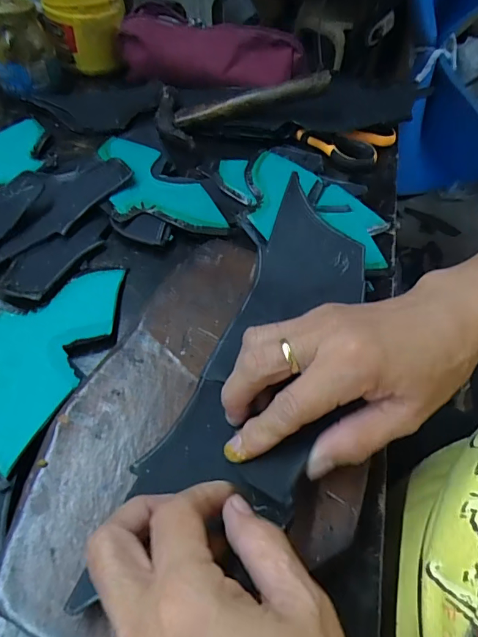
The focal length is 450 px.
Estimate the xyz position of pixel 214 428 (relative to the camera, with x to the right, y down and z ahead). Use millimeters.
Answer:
(-14, 64, 260)

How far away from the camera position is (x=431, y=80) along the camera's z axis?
143.2 centimetres

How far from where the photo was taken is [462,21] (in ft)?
4.401

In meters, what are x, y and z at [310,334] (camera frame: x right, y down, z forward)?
(0.037, 0.008, 0.234)

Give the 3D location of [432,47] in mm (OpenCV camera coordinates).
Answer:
(615, -860, 1426)

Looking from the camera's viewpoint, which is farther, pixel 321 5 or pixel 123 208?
pixel 321 5

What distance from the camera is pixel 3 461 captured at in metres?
0.250

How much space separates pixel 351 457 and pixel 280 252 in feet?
0.566

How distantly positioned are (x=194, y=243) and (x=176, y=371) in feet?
0.463

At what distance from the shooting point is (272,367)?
0.745 ft

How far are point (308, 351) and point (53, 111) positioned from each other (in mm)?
444

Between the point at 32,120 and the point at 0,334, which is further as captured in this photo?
the point at 32,120

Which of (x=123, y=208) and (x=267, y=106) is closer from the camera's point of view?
(x=123, y=208)

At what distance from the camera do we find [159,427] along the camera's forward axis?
264mm

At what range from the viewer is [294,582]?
166mm

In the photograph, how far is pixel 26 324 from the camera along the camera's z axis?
31.9cm

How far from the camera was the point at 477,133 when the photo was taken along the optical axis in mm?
1618

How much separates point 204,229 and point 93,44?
34.5cm

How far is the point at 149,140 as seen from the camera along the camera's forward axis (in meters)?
0.466

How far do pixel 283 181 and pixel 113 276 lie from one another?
176 mm

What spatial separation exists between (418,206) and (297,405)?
1.610 m

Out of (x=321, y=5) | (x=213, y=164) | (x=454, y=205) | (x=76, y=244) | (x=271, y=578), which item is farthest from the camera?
(x=454, y=205)

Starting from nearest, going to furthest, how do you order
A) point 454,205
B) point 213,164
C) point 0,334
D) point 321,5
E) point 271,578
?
1. point 271,578
2. point 0,334
3. point 213,164
4. point 321,5
5. point 454,205
